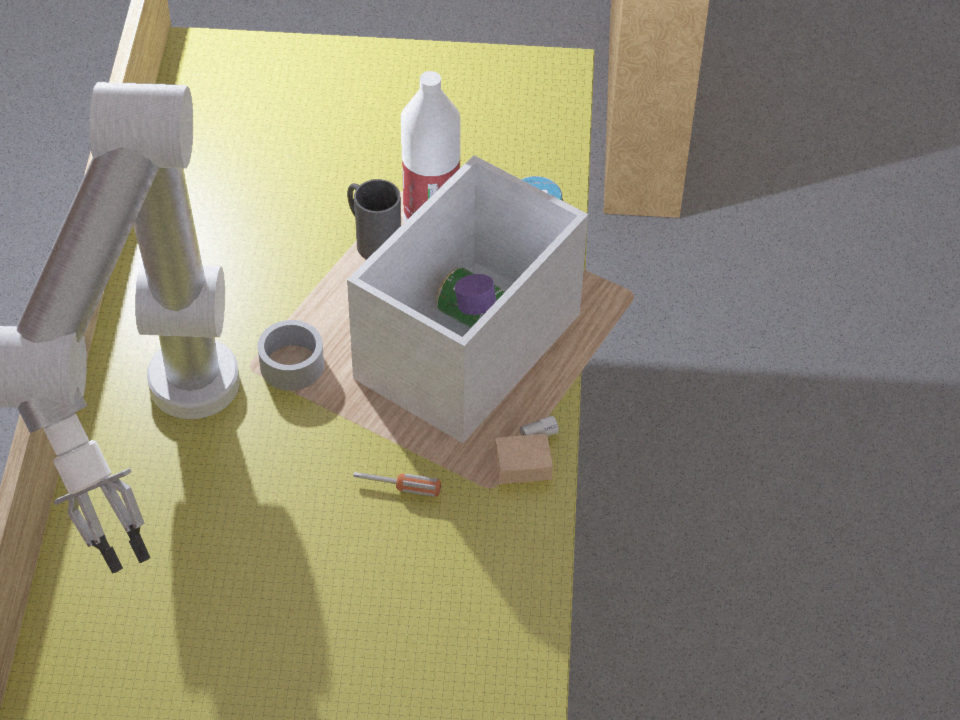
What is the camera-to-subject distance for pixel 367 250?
296.6cm

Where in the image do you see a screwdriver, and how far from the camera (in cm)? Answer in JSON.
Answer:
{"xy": [408, 483], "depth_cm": 269.2}

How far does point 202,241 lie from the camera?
3.005 meters

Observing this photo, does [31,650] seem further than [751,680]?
No

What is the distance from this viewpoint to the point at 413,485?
2691 millimetres

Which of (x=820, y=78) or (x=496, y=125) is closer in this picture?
(x=496, y=125)

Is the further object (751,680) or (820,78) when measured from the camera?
(820,78)

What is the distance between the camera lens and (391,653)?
100.37 inches

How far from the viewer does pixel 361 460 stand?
2746mm

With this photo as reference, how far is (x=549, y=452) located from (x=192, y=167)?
31.87 inches

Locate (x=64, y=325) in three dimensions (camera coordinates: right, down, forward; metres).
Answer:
(-0.500, -0.042, 2.327)

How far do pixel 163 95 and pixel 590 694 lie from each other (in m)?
1.608

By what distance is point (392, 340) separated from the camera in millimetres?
2699

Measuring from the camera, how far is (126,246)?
117.96 inches

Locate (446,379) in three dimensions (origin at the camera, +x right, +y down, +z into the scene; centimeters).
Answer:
(-4.6, 2.7, 268.0)

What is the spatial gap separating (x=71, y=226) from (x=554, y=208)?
747mm

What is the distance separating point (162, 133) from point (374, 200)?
0.697 metres

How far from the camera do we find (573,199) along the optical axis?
307.2cm
